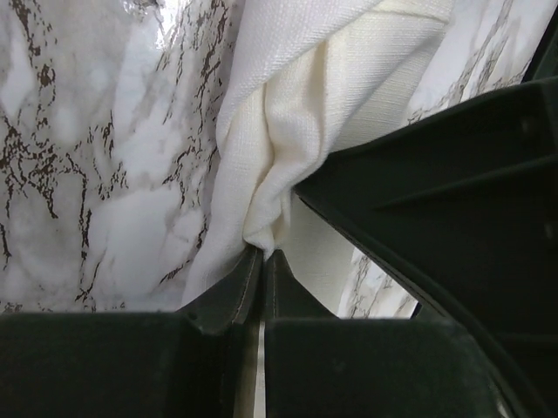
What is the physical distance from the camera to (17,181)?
90 millimetres

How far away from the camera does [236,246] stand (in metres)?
0.13

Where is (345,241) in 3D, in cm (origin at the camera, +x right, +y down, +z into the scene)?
(3.0, 1.3, 15.9)

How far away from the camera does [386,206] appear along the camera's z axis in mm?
103

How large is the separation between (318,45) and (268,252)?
0.07 metres

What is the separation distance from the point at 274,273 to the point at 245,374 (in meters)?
0.03

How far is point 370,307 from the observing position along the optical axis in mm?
250

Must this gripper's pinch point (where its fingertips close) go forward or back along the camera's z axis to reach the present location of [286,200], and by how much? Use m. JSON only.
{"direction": "back", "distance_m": 0.022}

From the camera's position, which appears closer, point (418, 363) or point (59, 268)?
point (418, 363)

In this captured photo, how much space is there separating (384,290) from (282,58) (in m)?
0.20

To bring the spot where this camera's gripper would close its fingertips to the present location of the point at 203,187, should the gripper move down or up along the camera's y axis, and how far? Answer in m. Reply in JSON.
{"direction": "up", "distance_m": 0.028}

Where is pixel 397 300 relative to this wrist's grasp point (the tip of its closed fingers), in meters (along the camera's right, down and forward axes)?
(0.100, 0.052, 0.125)

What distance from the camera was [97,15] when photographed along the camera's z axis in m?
0.09

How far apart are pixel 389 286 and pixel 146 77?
218 mm

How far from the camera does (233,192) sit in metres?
0.12

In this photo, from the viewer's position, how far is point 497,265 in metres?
0.08

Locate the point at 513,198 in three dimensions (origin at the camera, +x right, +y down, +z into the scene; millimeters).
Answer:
(58, -4, 85)

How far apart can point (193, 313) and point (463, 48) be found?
210 millimetres

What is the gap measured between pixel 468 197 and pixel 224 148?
3.02 inches

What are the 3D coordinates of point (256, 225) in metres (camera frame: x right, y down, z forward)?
(-0.009, 0.005, 0.126)

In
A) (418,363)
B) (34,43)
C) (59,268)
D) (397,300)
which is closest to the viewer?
(418,363)

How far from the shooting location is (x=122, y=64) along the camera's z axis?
9.5 centimetres

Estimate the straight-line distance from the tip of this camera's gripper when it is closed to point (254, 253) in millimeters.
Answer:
20

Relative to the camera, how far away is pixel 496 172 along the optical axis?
8.4cm

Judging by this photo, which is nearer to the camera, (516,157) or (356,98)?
(516,157)

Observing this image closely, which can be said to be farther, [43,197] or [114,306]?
[114,306]

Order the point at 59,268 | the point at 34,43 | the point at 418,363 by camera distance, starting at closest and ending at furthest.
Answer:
the point at 418,363 < the point at 34,43 < the point at 59,268
